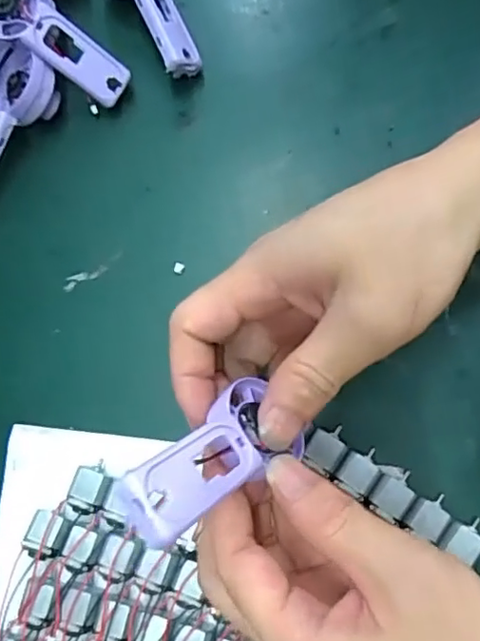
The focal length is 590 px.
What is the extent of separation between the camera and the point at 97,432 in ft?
1.053

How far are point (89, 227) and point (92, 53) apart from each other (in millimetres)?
95

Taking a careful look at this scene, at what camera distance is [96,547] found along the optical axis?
291mm

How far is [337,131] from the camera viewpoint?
1.129 ft

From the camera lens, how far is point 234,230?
0.341 metres

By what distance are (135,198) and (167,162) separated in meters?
0.029

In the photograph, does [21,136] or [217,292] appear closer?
[217,292]

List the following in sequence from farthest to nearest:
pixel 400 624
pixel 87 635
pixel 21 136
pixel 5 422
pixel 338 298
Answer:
pixel 21 136, pixel 5 422, pixel 87 635, pixel 338 298, pixel 400 624

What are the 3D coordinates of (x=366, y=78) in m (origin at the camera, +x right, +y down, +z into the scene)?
(0.074, -0.138, 0.357)

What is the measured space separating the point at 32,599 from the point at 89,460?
7.3 centimetres

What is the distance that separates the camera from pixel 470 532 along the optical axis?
0.273 m

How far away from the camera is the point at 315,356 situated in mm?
212

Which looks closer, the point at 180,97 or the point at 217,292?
the point at 217,292

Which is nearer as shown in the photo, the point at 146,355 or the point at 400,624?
the point at 400,624

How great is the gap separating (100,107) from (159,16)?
0.060 m

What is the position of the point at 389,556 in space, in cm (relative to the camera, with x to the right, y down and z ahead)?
(5.0, 7.9, 18.9)

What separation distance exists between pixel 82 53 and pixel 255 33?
0.102 m

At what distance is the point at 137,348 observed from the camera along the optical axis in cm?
33.1

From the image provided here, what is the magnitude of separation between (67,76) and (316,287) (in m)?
0.220

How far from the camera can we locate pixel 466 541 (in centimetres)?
27.1

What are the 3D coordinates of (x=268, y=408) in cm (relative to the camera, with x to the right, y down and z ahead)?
(1.1, 3.4, 21.9)

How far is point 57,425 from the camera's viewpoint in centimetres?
32.4

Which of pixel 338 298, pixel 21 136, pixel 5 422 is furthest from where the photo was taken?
pixel 21 136
